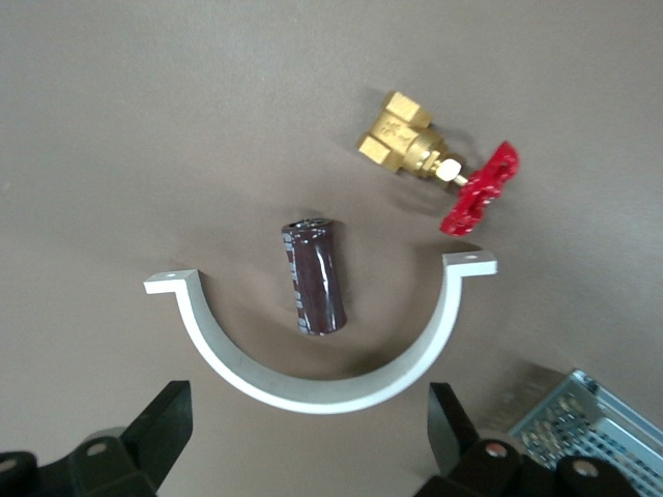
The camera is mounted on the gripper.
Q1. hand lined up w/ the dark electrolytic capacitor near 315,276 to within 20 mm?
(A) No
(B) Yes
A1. (A) No

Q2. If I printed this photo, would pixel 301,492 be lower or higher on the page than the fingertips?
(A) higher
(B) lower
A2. (B) lower

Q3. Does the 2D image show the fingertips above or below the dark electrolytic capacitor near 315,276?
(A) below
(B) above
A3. (A) below

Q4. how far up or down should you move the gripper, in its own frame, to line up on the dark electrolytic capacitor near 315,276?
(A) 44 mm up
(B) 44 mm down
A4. (A) 44 mm up

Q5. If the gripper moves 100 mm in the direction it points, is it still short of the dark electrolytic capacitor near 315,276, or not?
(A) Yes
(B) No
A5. (B) No

